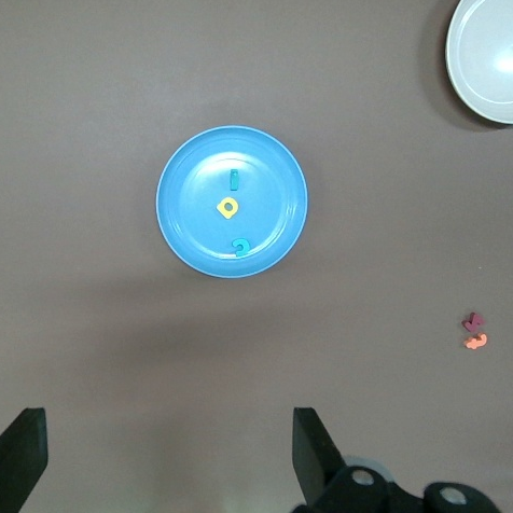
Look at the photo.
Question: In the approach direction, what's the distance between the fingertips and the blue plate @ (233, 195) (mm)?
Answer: 404

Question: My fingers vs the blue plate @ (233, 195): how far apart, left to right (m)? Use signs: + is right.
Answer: 0.057

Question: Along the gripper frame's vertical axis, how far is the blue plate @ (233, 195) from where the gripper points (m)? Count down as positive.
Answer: -0.112

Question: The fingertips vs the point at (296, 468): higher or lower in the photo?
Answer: higher

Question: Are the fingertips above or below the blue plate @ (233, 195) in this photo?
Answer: below

